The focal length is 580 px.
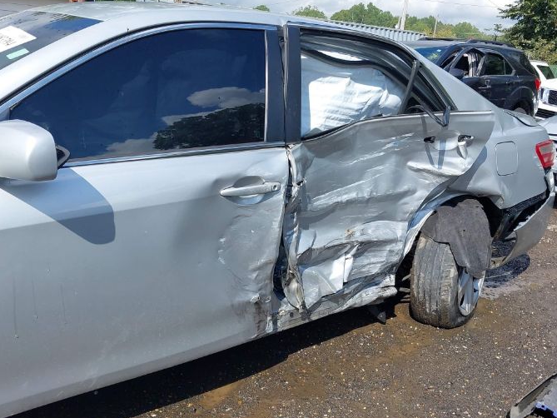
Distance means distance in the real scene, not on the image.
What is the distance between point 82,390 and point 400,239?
1778 millimetres

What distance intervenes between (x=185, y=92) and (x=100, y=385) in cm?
118

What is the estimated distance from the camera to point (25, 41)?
87.0 inches

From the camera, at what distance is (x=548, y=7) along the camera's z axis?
93.1 ft

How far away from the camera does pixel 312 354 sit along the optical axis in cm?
338

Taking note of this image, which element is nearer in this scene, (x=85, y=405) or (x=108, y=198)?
(x=108, y=198)

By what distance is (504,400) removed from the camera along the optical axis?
3074 mm

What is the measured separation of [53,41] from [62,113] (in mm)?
301

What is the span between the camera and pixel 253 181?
7.95 feet

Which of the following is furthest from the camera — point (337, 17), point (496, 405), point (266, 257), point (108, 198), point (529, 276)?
point (337, 17)

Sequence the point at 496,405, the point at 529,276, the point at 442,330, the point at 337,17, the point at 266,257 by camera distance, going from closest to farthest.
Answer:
the point at 266,257
the point at 496,405
the point at 442,330
the point at 529,276
the point at 337,17

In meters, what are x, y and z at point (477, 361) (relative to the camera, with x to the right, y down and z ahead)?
(1.17, 0.90, 3.43)

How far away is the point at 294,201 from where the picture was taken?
2580 mm

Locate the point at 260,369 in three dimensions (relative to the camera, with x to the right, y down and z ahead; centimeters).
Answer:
(-10, 88, 320)

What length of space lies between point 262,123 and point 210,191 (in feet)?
1.44

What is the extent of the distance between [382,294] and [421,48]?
780 centimetres

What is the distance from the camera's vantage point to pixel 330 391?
3028 millimetres

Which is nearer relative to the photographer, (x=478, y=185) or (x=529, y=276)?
(x=478, y=185)

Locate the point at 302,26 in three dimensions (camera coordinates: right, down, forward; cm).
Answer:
(11, -86, 276)

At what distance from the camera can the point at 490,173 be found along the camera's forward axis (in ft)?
11.7

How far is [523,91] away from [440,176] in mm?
9574

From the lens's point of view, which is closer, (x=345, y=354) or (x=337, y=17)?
(x=345, y=354)

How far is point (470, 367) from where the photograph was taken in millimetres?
3362
